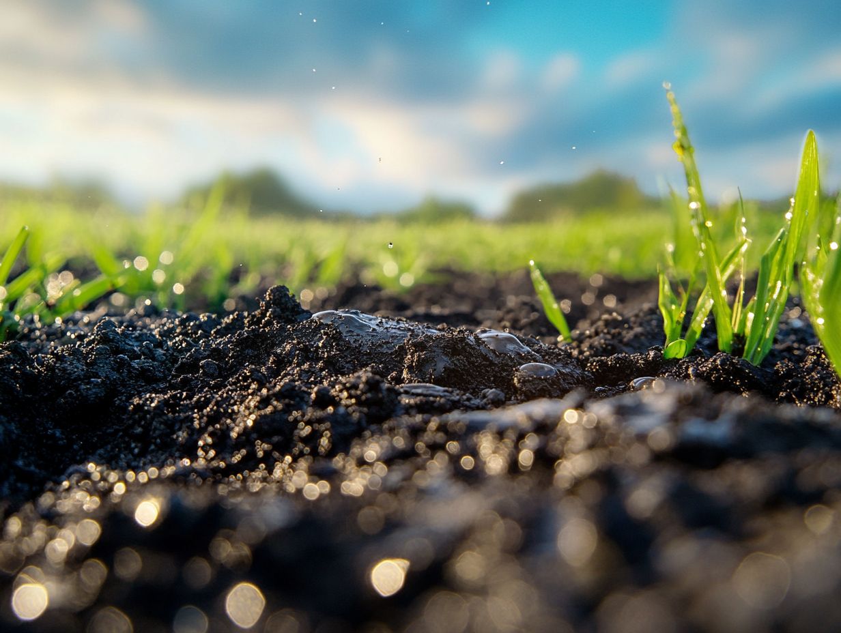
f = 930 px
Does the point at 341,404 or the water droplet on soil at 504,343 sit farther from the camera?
The water droplet on soil at 504,343
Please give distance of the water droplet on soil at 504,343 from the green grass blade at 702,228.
Around 6.8 cm
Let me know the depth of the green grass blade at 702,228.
Around 27.8 cm
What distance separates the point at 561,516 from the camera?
Around 17.1 cm
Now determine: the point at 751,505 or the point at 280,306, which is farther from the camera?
The point at 280,306
